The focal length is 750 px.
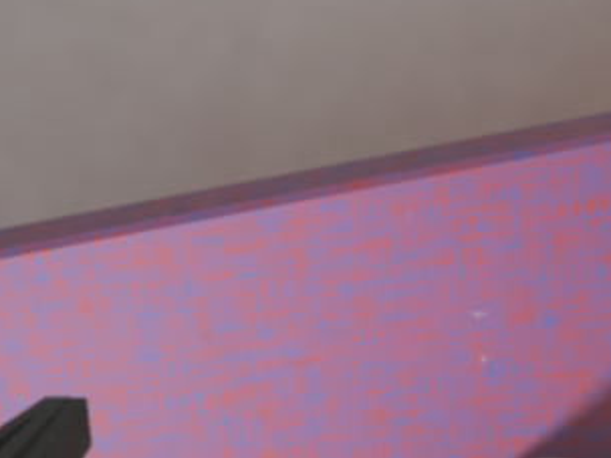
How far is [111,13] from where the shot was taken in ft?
3.425

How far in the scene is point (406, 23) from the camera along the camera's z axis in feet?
3.314

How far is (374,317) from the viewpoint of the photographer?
0.180 meters

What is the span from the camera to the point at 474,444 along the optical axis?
0.613 feet

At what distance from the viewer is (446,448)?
0.188m

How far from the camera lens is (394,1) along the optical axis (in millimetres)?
1004

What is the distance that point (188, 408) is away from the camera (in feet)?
0.624

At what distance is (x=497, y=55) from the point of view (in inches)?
39.76

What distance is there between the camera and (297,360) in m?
0.184
